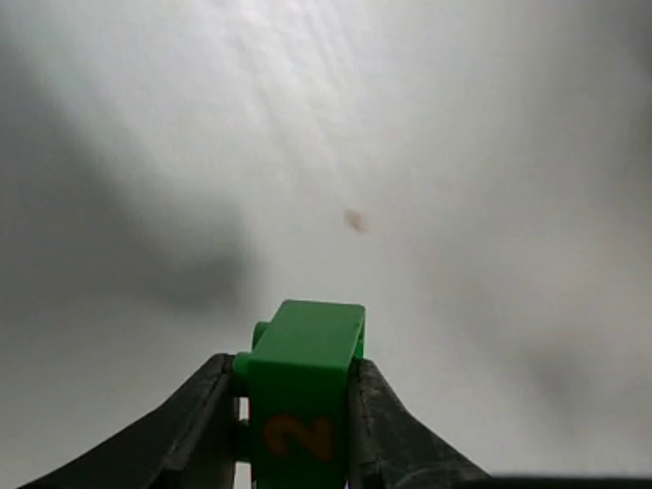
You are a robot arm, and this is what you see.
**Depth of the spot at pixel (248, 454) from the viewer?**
13.0 cm

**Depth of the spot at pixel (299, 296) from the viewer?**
19.5 cm

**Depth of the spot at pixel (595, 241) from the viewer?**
22.5 cm

